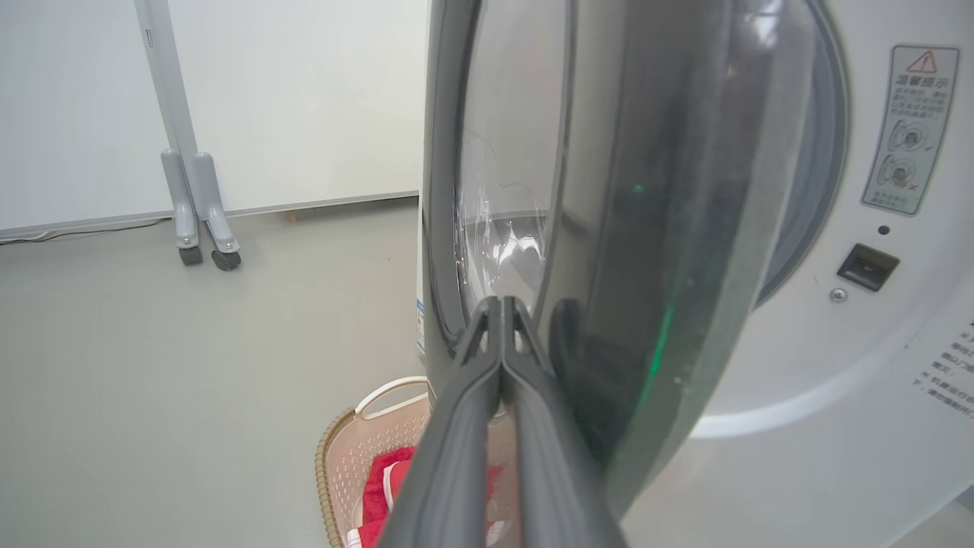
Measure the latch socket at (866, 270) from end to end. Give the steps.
True size ≈ 1.9 cm
Opposite edges: (860, 284), (876, 249)
Size in pixels = √((876 − 860)² + (284 − 249)²) = 38 px
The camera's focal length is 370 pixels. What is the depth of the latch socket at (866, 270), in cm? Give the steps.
Depth = focal length × true size / size in pixels = 370 × 1.9 / 38 = 18.5 cm
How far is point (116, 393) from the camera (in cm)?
56.3
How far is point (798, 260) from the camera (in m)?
0.208
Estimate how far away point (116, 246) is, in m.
0.918
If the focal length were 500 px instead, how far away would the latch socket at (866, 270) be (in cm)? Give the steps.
Depth = focal length × true size / size in pixels = 500 × 1.9 / 38 = 25.0 cm
